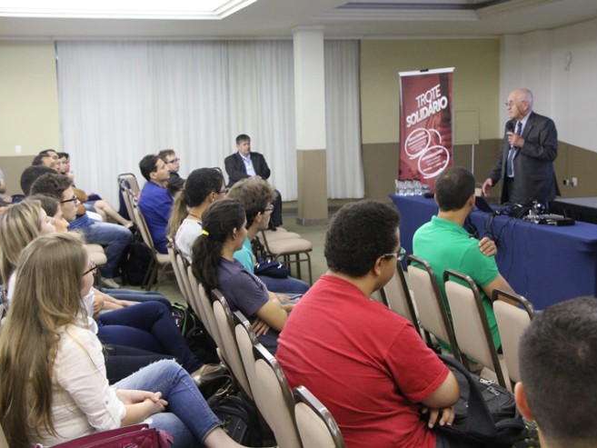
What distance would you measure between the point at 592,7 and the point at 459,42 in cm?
282

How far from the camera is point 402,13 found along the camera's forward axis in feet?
29.7

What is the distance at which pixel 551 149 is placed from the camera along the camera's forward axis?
574cm

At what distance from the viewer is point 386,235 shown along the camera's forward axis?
2032mm

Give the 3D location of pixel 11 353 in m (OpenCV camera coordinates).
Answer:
(-0.88, 0.40, 2.07)

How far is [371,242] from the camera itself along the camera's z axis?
2.01 metres

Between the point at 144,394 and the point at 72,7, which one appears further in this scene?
the point at 72,7

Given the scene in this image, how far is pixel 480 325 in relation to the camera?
2.70m

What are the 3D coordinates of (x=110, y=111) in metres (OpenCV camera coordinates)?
(-2.79, -1.67, 10.02)

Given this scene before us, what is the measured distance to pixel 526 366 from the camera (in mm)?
1116

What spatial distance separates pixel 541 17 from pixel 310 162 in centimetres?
370

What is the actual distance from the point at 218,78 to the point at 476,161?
4.53 metres

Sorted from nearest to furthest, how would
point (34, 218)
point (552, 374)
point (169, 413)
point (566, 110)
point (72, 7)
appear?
point (552, 374), point (169, 413), point (34, 218), point (72, 7), point (566, 110)

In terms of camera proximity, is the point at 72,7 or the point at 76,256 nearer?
the point at 76,256

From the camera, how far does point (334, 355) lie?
1848 mm

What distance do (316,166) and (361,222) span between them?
7.82 m

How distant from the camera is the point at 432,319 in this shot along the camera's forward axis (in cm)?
314

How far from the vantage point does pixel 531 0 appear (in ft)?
27.3

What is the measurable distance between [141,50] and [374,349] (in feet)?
29.5

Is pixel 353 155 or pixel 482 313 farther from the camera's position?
pixel 353 155

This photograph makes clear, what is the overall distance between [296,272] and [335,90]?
4899mm

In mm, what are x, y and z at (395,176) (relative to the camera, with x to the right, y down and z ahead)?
(1608, -782, 11210)

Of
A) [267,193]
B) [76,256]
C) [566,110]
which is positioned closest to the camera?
[76,256]
